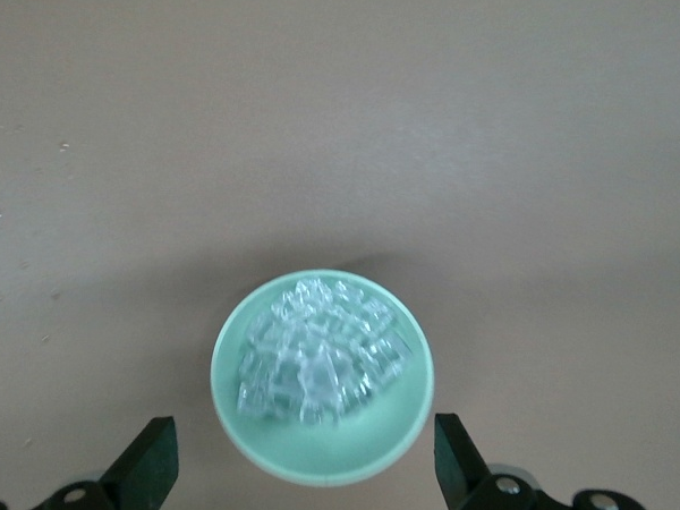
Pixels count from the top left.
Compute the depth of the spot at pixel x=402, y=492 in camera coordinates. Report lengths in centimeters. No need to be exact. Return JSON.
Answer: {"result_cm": 33}
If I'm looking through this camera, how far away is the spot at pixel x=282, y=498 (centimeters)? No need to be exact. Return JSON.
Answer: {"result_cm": 33}
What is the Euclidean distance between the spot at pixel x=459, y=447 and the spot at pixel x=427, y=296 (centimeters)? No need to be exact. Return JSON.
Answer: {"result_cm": 19}
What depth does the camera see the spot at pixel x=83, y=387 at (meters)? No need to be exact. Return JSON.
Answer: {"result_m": 0.32}
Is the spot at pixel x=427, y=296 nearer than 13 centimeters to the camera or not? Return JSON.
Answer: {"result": false}
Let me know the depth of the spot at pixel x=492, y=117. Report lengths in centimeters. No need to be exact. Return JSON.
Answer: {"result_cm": 30}
